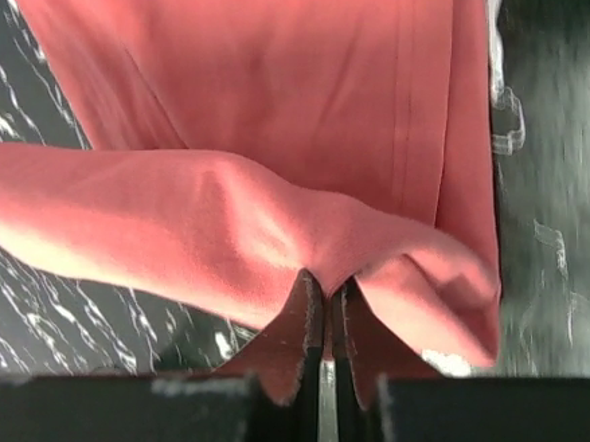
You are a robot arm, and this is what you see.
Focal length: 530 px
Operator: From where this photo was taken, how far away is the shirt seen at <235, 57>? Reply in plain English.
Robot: The range from the camera to the shirt seen at <235, 57> is 23.0 cm.
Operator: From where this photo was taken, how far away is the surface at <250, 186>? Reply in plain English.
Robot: The range from the camera to the surface at <250, 186> is 17.0 cm.
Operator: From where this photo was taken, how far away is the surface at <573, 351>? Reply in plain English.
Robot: The range from the camera to the surface at <573, 351> is 24.6 cm.
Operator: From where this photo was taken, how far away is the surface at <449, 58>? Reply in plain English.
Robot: The range from the camera to the surface at <449, 58> is 18.7 cm.
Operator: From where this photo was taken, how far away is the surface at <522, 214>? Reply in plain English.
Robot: The range from the camera to the surface at <522, 214> is 21.8 cm.
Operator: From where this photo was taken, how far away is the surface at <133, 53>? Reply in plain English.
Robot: The range from the camera to the surface at <133, 53> is 25.6 cm.
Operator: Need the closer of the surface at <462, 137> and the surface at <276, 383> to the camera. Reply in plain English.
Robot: Comparing how far the surface at <462, 137> and the surface at <276, 383> are from the camera, the nearer is the surface at <276, 383>.
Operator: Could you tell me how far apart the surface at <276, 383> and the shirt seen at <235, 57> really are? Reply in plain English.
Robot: Going straight from the surface at <276, 383> to the shirt seen at <235, 57> covers 18.3 cm.
